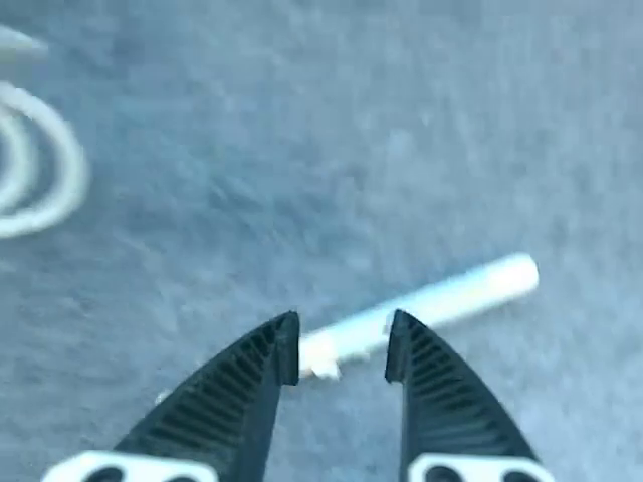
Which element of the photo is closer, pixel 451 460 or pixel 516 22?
pixel 451 460

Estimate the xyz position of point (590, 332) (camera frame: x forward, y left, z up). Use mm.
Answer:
(155, -87, -31)

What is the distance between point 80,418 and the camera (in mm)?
178

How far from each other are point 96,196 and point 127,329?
0.050 m

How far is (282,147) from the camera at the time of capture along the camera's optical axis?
15.1 cm

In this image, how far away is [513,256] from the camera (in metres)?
0.151

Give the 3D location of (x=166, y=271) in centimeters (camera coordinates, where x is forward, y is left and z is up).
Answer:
(16.2, 6.0, -1.1)

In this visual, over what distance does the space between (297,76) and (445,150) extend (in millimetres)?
53

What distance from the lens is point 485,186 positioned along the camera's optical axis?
14.8 centimetres

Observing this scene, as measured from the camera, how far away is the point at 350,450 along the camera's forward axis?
17.3 centimetres

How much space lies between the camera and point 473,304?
152 millimetres

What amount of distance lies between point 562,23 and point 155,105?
13.1 cm

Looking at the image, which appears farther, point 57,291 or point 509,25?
point 57,291

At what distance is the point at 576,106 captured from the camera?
0.460 ft

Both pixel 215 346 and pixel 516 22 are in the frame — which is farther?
pixel 215 346

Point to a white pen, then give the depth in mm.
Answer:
(442,298), 151 mm

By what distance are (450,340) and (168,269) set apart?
0.103 m

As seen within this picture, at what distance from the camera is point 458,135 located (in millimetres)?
145
